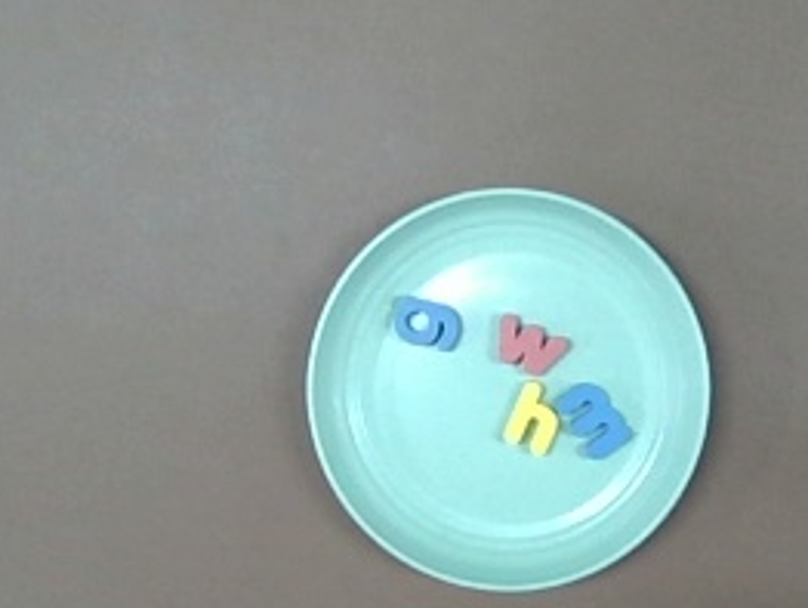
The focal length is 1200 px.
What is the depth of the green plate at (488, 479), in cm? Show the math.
True size ≈ 20.0 cm
Edges: (507, 189), (507, 591)
Size in the image = 591 − 189 = 402 px
Distance from the camera = focal length × true size / size in the image = 1200 × 20.0 / 402 = 59.7 cm
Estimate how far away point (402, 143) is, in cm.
60.2
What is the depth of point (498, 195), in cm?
57.7
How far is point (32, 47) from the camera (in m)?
0.607
